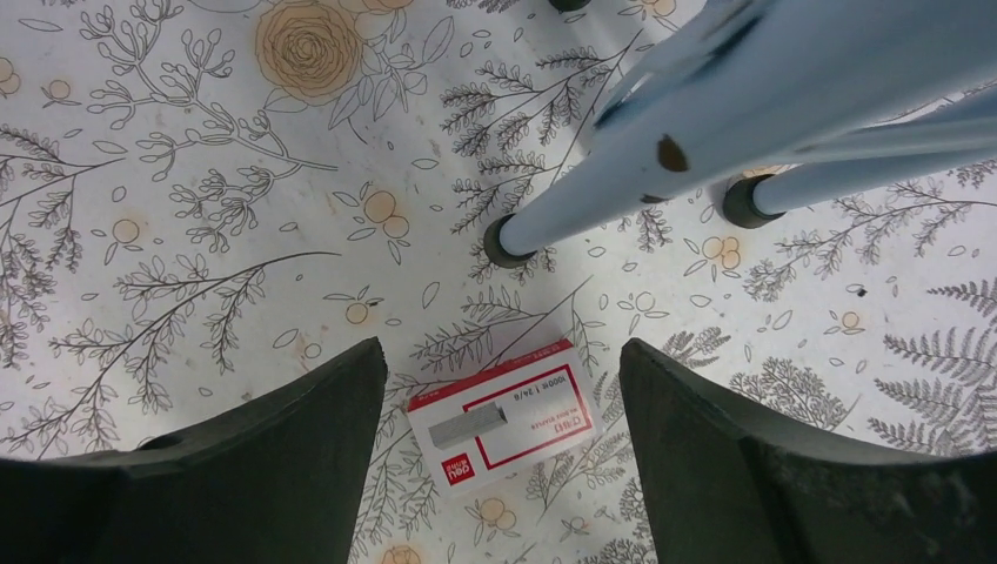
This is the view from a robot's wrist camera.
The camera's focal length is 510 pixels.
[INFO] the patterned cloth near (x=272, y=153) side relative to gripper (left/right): Left
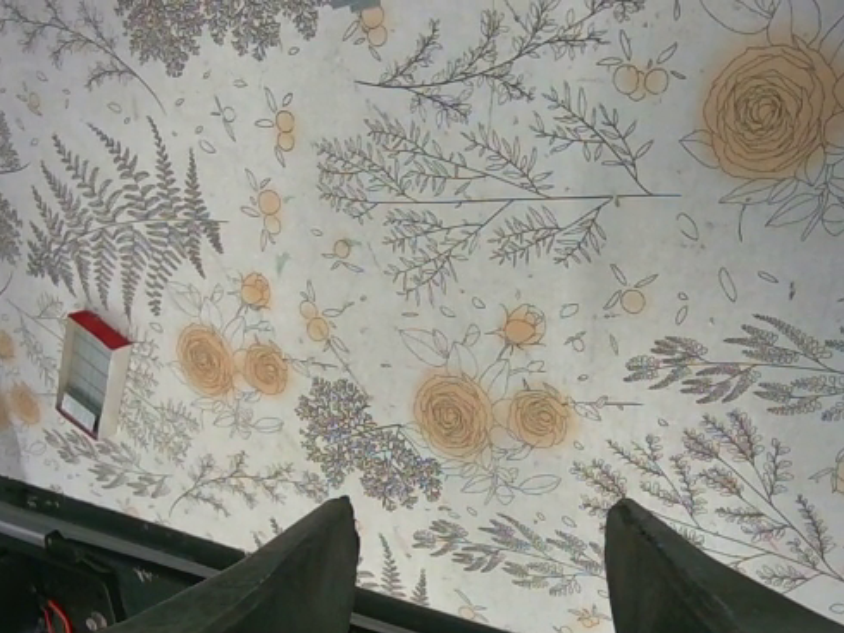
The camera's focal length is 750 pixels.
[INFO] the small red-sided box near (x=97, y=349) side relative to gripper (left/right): Left
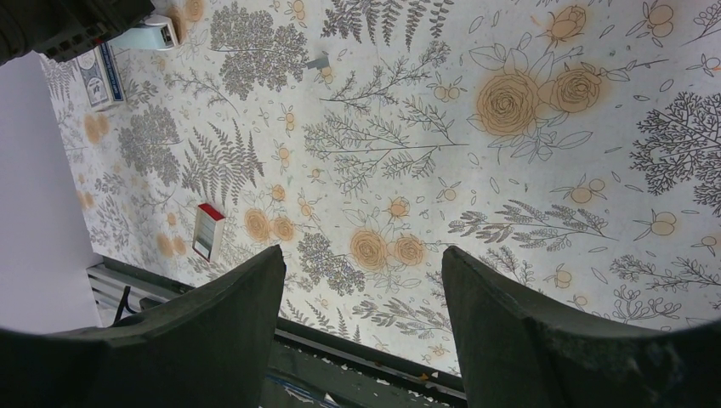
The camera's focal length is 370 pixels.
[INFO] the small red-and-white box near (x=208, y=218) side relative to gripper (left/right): Left
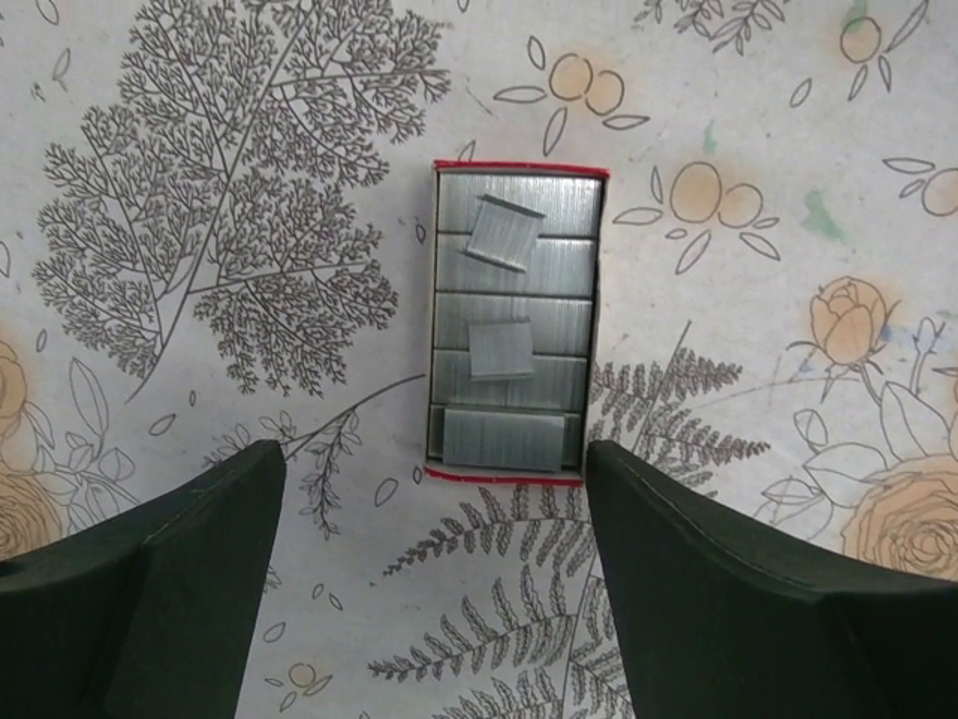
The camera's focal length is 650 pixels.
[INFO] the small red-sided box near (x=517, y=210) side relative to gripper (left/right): Right
